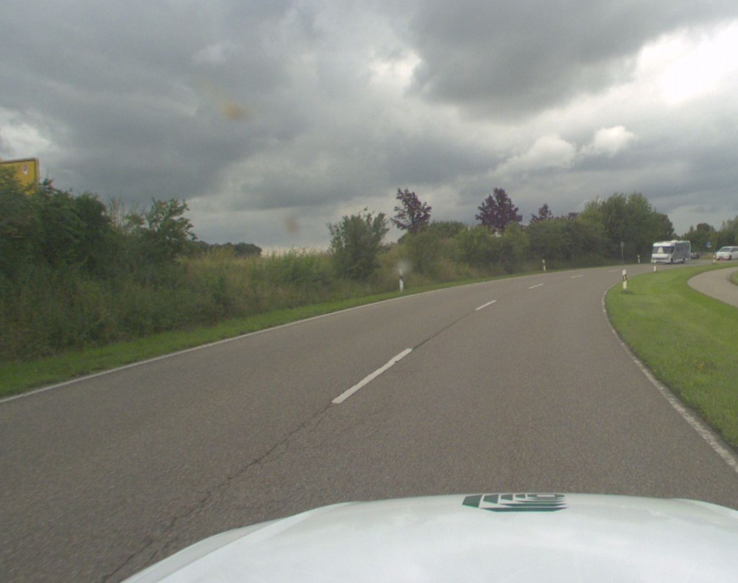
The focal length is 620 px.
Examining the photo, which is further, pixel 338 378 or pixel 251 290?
pixel 251 290

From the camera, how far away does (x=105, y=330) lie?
12925 mm

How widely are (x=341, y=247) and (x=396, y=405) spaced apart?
79.1 ft

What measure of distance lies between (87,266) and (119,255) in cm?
245

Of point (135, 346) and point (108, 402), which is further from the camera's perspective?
point (135, 346)

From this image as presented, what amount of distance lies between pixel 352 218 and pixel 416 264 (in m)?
7.53

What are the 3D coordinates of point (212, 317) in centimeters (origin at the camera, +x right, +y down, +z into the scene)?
(-365, 60, 1685)

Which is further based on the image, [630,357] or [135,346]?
[135,346]

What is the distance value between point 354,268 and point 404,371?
68.7ft

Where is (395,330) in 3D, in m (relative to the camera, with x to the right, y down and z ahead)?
(0.68, 0.80, 13.52)

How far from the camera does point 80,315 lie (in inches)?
498

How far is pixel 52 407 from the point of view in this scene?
736cm

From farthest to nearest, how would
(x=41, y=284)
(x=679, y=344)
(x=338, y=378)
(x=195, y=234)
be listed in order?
(x=195, y=234) > (x=41, y=284) > (x=679, y=344) > (x=338, y=378)

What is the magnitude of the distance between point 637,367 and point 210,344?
297 inches

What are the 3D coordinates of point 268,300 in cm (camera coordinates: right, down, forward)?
(-277, 23, 1995)

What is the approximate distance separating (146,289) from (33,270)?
2002 millimetres

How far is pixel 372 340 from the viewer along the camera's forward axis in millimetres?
11994

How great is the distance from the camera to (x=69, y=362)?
10550 millimetres

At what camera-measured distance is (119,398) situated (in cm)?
765

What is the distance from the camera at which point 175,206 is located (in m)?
18.2

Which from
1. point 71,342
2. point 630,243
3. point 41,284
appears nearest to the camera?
point 71,342

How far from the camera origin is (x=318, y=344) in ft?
38.1

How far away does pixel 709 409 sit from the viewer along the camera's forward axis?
5385 mm
